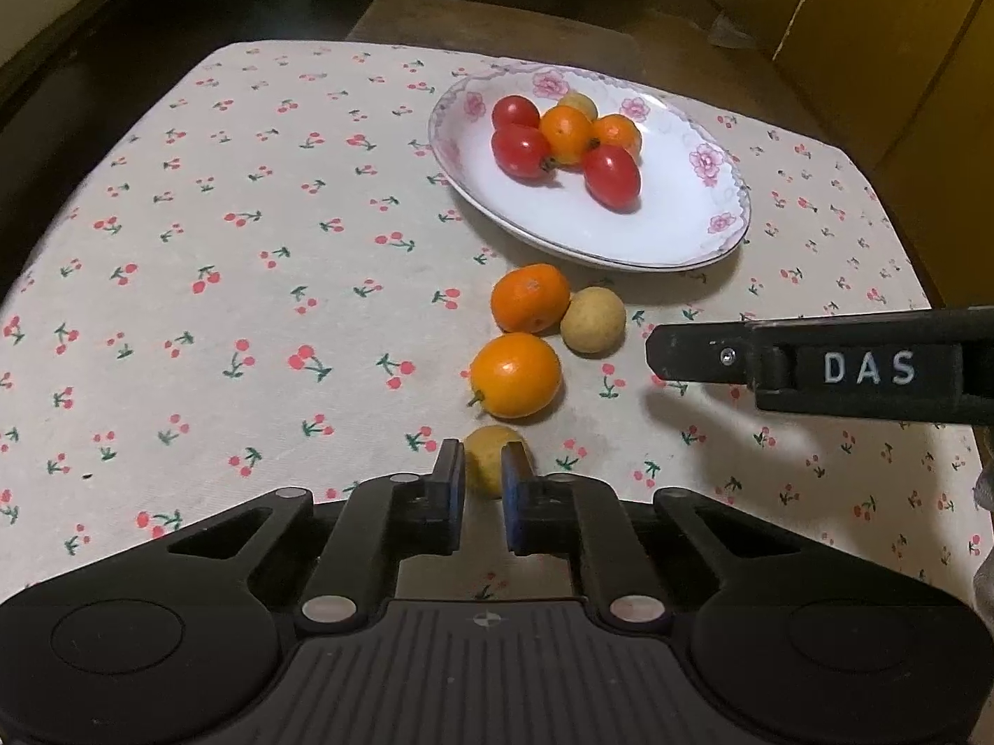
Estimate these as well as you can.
Q: Tapping the white flowered plate near (719, 226) on its left edge sends it which way, away from the centre or toward the centre of the image?
A: Away from the centre.
Q: In a vertically flipped version of this photo, is the white flowered plate near (719, 226) on the right or left?
A: Right.
